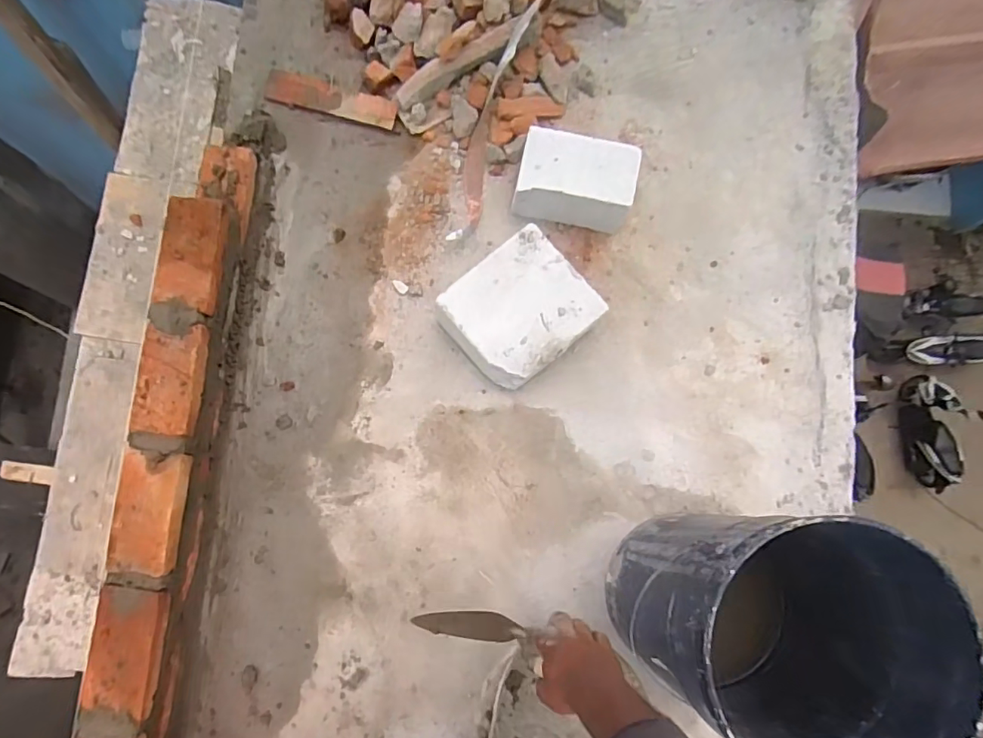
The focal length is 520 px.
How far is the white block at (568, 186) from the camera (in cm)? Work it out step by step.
Opposite edges: (519, 170), (635, 193)
Physical span ≈ 21.7 cm
Span in pixels = √((635 − 519)² + (193 − 170)²) = 118 px
Depth = focal length × physical span ÷ span in pixels = 520 × 21.7 ÷ 118 = 95.6 cm
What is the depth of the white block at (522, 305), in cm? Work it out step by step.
Opposite edges: (464, 353), (569, 262)
Physical span ≈ 24.5 cm
Span in pixels = √((569 − 464)² + (353 − 262)²) = 139 px
Depth = focal length × physical span ÷ span in pixels = 520 × 24.5 ÷ 139 = 91.7 cm
